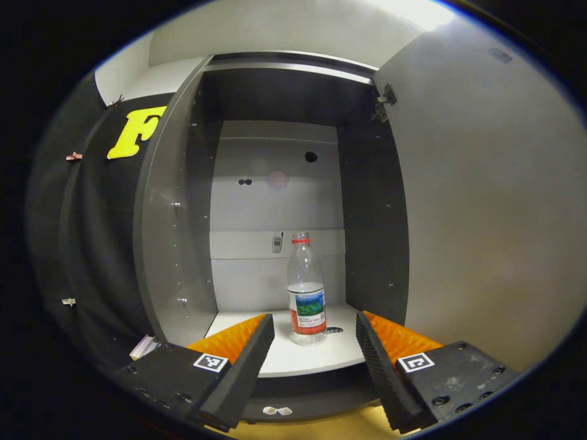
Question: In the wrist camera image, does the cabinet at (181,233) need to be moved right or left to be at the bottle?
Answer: right

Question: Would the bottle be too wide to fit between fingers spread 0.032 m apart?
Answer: yes

